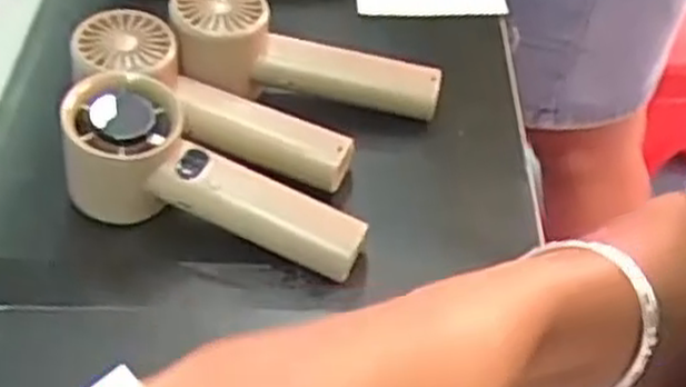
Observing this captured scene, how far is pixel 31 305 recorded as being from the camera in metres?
0.424

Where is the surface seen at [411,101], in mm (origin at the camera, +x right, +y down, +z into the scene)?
(40, -53, 506)

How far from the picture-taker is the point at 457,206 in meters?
0.527

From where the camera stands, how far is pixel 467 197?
52.5 centimetres

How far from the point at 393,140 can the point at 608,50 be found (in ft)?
1.331

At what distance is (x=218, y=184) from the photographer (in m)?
0.432

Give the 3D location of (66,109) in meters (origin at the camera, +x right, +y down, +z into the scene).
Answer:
(-0.131, -0.040, 0.416)

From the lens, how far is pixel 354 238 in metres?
0.425

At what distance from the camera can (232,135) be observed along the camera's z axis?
471 millimetres

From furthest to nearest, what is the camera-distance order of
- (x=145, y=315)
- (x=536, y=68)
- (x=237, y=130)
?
(x=536, y=68) → (x=237, y=130) → (x=145, y=315)

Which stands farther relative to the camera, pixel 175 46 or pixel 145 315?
pixel 175 46

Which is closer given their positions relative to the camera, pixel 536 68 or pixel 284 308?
pixel 284 308

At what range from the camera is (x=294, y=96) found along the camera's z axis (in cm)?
49.9

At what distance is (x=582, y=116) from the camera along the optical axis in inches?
34.70

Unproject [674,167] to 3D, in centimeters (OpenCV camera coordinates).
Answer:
(39.1, -3.1, 104.4)

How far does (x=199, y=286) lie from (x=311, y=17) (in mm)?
235

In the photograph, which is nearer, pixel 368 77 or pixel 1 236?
pixel 1 236

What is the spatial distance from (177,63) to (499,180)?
0.647ft

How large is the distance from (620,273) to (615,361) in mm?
31

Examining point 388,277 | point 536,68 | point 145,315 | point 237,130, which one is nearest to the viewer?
point 145,315

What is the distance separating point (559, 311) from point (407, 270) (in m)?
0.275

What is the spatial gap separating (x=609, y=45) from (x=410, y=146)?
15.82 inches

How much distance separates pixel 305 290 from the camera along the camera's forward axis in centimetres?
43.2
